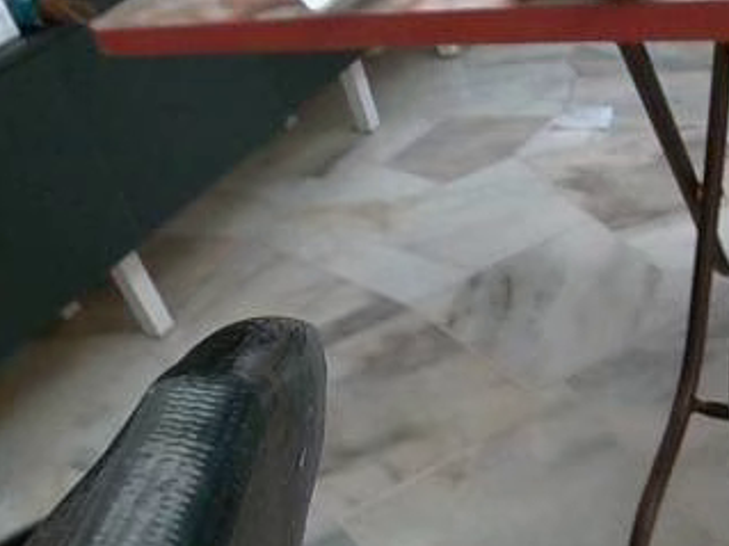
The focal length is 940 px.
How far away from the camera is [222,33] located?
1.712 feet

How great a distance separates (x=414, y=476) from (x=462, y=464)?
0.198ft

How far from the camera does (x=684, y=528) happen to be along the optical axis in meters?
0.95

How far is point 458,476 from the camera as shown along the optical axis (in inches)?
43.65

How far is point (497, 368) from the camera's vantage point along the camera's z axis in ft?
4.07

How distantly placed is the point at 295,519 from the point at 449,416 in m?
1.12

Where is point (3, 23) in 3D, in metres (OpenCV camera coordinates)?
(-0.451, -0.314, 1.225)

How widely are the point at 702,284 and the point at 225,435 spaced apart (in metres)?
0.88

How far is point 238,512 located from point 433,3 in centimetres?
40.1

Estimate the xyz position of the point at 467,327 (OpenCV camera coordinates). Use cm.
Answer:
(14.9, 7.8, 132.8)

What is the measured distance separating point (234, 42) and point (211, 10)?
0.03 meters

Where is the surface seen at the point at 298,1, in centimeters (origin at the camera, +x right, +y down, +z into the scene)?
(-3.4, -14.5, 50.2)

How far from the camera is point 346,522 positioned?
1.11 meters

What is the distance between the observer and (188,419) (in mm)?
72

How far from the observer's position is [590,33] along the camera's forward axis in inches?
15.39

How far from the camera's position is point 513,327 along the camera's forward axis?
1297 mm

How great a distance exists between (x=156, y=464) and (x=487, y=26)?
377 mm

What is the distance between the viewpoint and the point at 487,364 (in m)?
1.25
